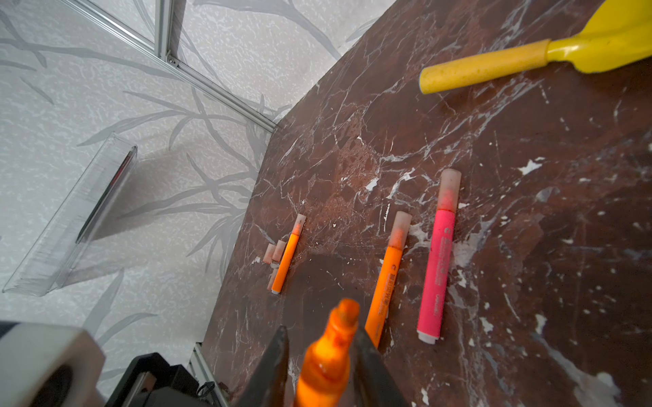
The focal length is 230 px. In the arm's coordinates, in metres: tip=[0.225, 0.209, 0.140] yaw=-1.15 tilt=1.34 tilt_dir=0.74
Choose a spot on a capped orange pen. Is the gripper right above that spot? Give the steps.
Capped orange pen: pixel (386, 278)
Spot straight below the gripper: (468, 365)
Error right in the image: about -0.041 m
Error up in the image: about 0.069 m
Image right, in the arm's axes = (cos(yaw), sin(yaw)) = (cos(-1.15), sin(-1.15)) = (0.408, -0.913)
Image up, in the arm's axes = (-sin(yaw), cos(yaw)) = (0.913, 0.408)
Move = error right * image right + error up * image up = -0.041 * (0.408, -0.913) + 0.069 * (0.913, 0.408) = (0.046, 0.066) m
Target = tip + move = (0.225, 0.209) + (0.046, 0.066) = (0.271, 0.275) m
Length of the move = sqrt(0.046^2 + 0.066^2) = 0.080 m
Lined up (within 0.02 m)? 0.080 >= 0.02, so no
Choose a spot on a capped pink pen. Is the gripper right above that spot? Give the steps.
Capped pink pen: pixel (437, 267)
Spot straight below the gripper: (468, 365)
Error right in the image: about 0.008 m (measured in the arm's xy plane; from this camera angle, the point appears left of the landing spot)
Error up in the image: about 0.059 m
Image right, in the arm's axes = (cos(yaw), sin(yaw)) = (cos(-1.15), sin(-1.15)) = (0.408, -0.913)
Image up, in the arm's axes = (-sin(yaw), cos(yaw)) = (0.913, 0.408)
Move = error right * image right + error up * image up = 0.008 * (0.408, -0.913) + 0.059 * (0.913, 0.408) = (0.057, 0.017) m
Target = tip + move = (0.225, 0.209) + (0.057, 0.017) = (0.282, 0.226) m
Length of the move = sqrt(0.057^2 + 0.017^2) = 0.059 m
Lined up (within 0.02 m)? 0.059 >= 0.02, so no
